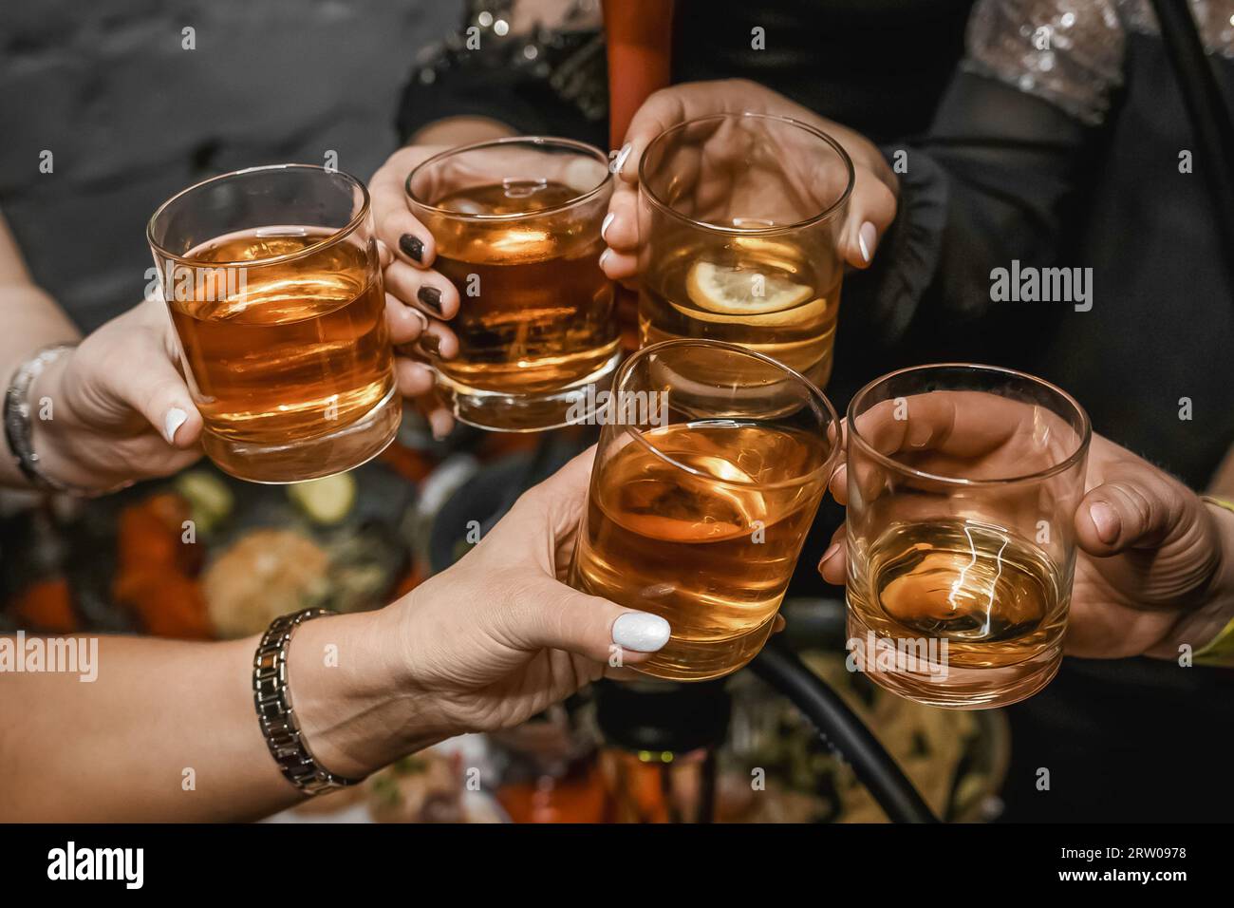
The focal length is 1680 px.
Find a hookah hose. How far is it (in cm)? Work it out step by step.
Pixel: (842, 734)
Edges: (765, 648), (925, 821)
Size in the image = sqrt((925 - 765)^2 + (821 - 648)^2) = 236 px
True size ≈ 8.4 cm
Distance = focal length * true size / size in the image = 1680 * 8.4 / 236 = 59.8 cm
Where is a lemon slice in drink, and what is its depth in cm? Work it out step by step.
Pixel: (741, 291)
Edges: (686, 284), (809, 298)
Size in the image = sqrt((809 - 686)^2 + (298 - 284)^2) = 124 px
True size ≈ 4.2 cm
Distance = focal length * true size / size in the image = 1680 * 4.2 / 124 = 56.9 cm
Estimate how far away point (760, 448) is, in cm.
54.3
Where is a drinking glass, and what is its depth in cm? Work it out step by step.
Pixel: (962, 531)
Edges: (954, 707), (969, 366)
Size in the image = sqrt((969 - 954)^2 + (707 - 366)^2) = 341 px
True size ≈ 11.1 cm
Distance = focal length * true size / size in the image = 1680 * 11.1 / 341 = 54.7 cm
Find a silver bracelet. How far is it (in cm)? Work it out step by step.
Pixel: (283, 710)
Edges: (271, 624), (305, 792)
Size in the image = sqrt((305 - 271)^2 + (792 - 624)^2) = 171 px
True size ≈ 6.5 cm
Distance = focal length * true size / size in the image = 1680 * 6.5 / 171 = 63.9 cm
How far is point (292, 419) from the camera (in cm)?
58.5
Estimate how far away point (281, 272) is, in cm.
56.7
